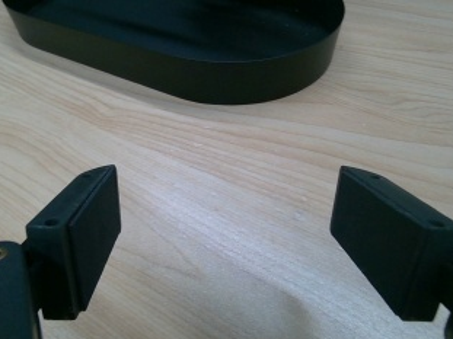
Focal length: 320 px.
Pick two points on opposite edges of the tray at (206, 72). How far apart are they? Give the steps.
Actual size ≈ 21.0 cm
Opposite edges: (51, 52), (332, 52)
Size in the image = 332 - 51 = 281 px
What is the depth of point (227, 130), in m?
0.185
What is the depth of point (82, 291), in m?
0.071
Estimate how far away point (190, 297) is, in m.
0.124
